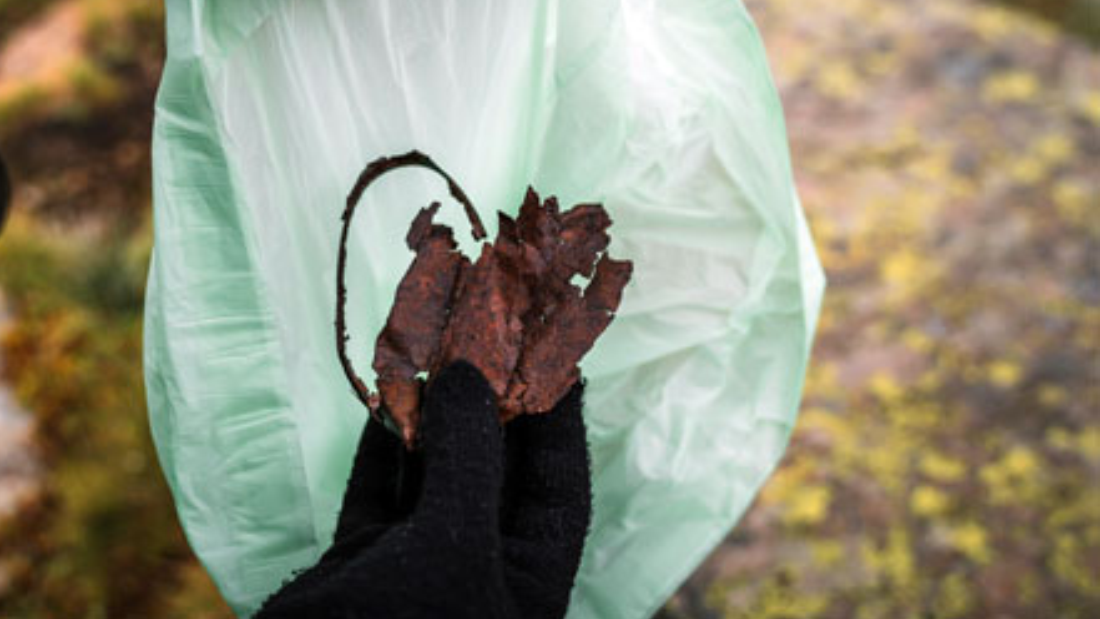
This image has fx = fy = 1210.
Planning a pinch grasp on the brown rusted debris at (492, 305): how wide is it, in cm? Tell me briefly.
To fit around the brown rusted debris at (492, 305), the fingers should spread 10.1 centimeters.
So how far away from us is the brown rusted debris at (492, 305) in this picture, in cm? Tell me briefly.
Measured from the camera, the brown rusted debris at (492, 305) is 39.8 centimeters away.
